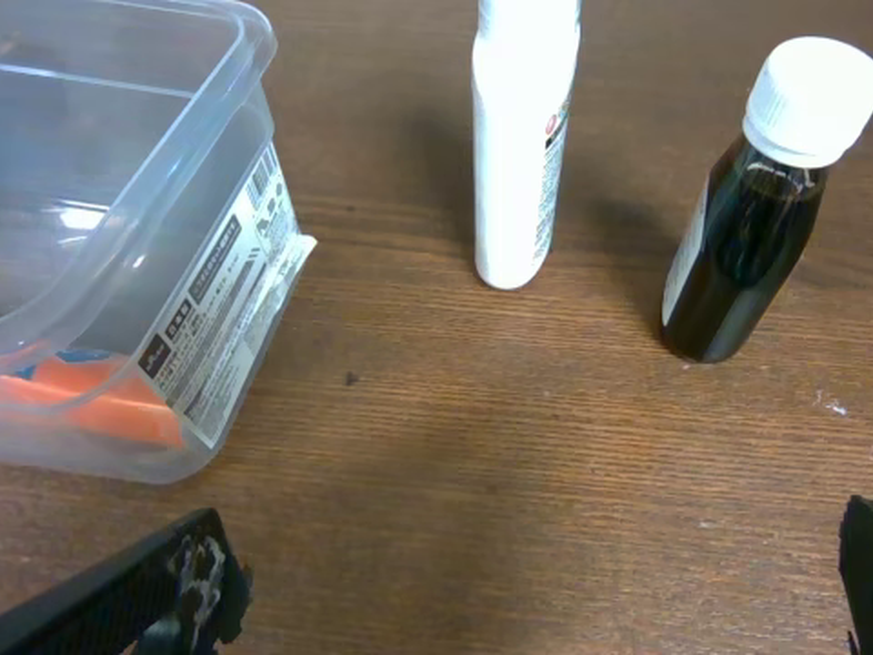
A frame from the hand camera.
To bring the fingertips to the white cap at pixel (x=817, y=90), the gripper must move 77mm to the right, 64mm up and 89mm forward.
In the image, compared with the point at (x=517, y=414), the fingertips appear lower.
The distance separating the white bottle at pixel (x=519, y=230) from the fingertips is 143mm.
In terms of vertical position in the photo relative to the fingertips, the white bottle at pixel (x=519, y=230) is further up.
